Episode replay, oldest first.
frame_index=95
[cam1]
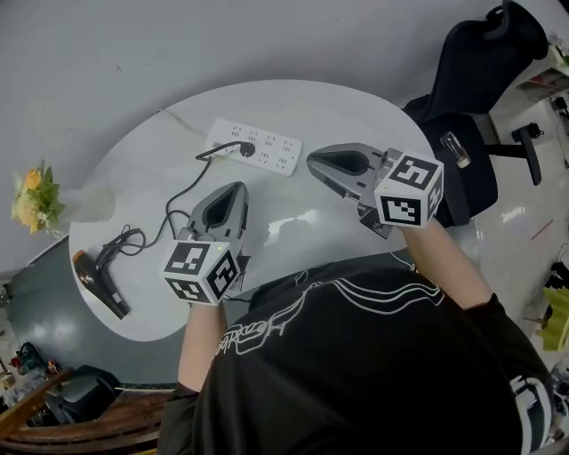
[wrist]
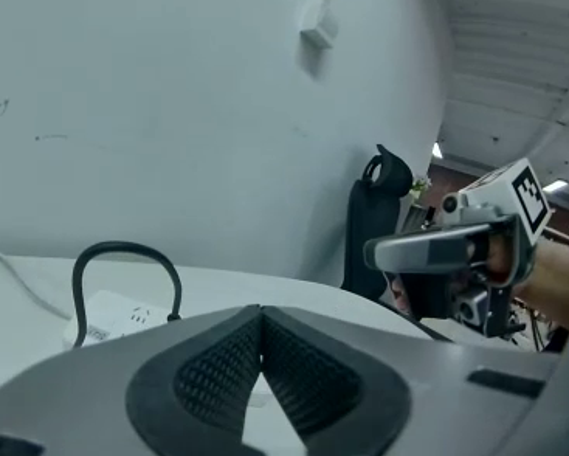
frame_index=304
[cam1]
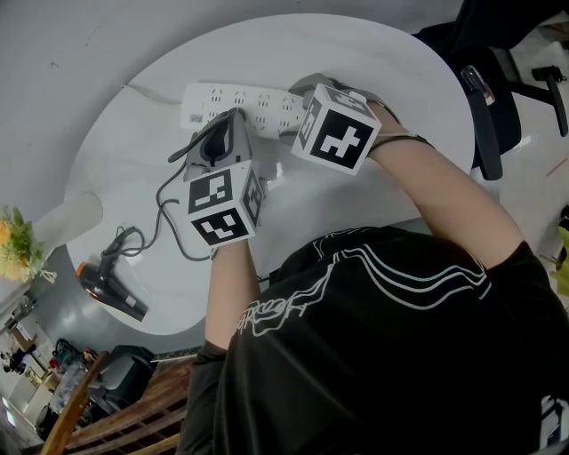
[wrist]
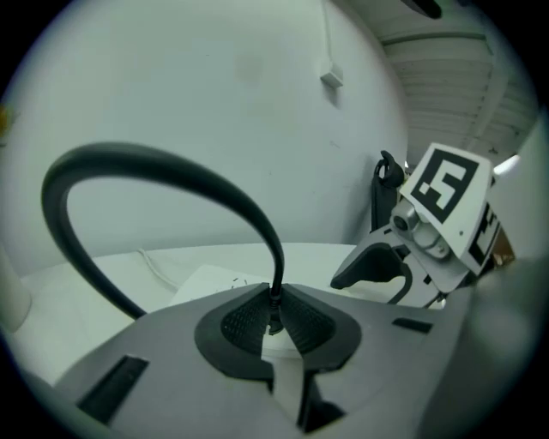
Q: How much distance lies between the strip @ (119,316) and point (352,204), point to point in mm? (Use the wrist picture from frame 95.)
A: about 636mm
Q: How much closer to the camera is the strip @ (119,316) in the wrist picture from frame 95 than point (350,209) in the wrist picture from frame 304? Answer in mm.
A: 408mm
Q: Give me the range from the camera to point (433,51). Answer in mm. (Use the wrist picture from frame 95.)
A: about 1166mm
